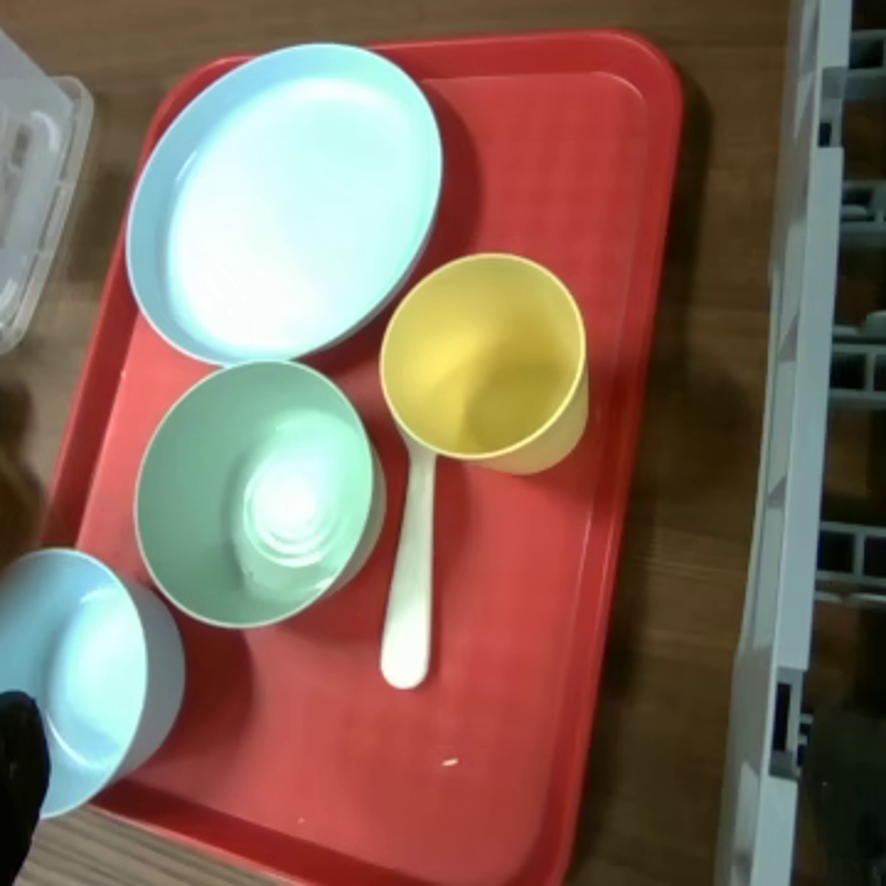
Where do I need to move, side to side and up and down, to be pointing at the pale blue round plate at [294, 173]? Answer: 7.5 cm to the left, 2.3 cm up
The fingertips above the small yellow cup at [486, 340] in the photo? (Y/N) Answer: N
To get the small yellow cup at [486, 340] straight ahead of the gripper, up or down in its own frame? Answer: Down
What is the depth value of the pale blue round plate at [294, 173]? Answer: Approx. 44.0 cm
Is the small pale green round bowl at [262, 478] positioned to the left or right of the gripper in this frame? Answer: Left
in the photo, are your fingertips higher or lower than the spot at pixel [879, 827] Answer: Higher
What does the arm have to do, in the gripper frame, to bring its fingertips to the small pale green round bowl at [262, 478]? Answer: 8.1 cm to the left, 10.7 cm down, 27.4 cm forward
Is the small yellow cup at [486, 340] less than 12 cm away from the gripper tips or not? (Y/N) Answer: N
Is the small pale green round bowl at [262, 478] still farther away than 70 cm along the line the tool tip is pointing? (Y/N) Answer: N
